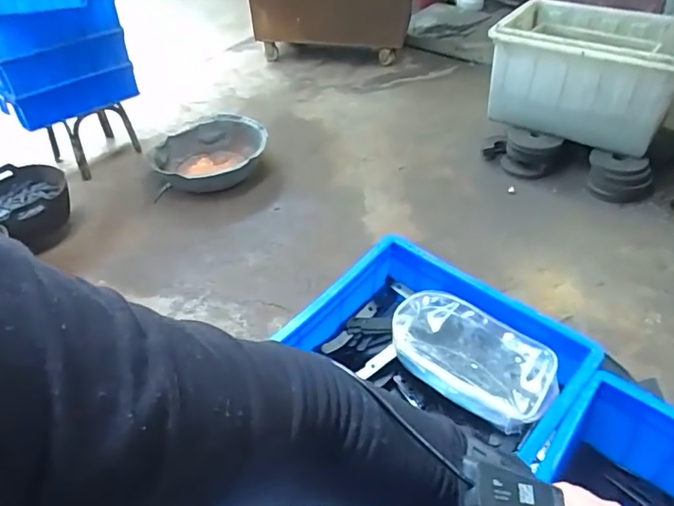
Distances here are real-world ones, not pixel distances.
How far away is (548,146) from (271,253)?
45.83 inches

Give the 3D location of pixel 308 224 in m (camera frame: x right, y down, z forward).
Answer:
(-0.105, -0.105, 1.888)

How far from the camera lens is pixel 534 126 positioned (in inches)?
79.04

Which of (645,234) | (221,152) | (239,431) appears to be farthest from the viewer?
(221,152)

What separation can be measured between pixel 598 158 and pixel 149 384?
6.815ft

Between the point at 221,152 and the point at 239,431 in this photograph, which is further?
the point at 221,152

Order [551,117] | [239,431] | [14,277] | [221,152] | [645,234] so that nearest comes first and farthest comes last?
1. [14,277]
2. [239,431]
3. [645,234]
4. [551,117]
5. [221,152]

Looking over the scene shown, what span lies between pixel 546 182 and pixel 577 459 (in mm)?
1581

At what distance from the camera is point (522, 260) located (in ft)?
5.676

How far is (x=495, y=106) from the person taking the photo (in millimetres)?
2080

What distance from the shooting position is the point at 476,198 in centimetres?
200.0

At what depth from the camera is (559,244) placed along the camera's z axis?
1.772m

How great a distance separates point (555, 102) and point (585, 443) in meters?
1.598

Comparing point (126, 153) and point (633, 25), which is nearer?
point (633, 25)

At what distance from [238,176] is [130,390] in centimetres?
199.1

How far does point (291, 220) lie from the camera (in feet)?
6.251

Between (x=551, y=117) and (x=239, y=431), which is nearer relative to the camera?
(x=239, y=431)

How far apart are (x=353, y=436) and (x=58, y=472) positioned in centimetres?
16.6

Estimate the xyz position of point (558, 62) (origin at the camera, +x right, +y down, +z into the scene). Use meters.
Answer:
(0.800, -0.688, 1.823)

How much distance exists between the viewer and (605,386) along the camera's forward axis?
55.6cm

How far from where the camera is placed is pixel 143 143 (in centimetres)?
237.6

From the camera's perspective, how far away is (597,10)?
2019mm

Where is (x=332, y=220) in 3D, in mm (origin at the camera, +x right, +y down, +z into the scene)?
(-18, -123, 1899)
